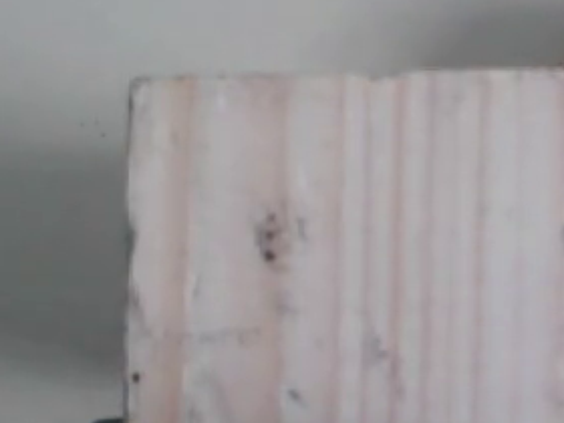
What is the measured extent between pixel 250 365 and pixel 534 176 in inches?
1.35

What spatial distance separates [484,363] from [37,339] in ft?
0.777

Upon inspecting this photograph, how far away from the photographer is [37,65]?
32.0 cm

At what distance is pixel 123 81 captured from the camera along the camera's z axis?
0.316m

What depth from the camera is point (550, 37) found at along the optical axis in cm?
29.6

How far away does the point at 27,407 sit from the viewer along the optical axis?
1.021 feet

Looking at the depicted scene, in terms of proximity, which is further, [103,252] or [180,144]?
[103,252]

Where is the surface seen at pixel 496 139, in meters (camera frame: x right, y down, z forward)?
(0.022, -0.007, 0.099)

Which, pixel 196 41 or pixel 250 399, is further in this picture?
pixel 196 41

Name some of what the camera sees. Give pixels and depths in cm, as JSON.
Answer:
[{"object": "plain wood cube", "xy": [351, 307], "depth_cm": 9.8}]

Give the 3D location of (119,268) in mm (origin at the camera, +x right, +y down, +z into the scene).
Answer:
(-50, 18, 310)

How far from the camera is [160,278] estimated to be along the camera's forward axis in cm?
10.1

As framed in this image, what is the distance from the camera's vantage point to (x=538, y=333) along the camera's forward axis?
0.097m

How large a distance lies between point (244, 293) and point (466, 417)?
0.025 meters

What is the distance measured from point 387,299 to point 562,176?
0.022m

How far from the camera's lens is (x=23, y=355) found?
0.313 meters

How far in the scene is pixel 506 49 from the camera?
298 mm

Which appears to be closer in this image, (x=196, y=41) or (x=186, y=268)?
(x=186, y=268)
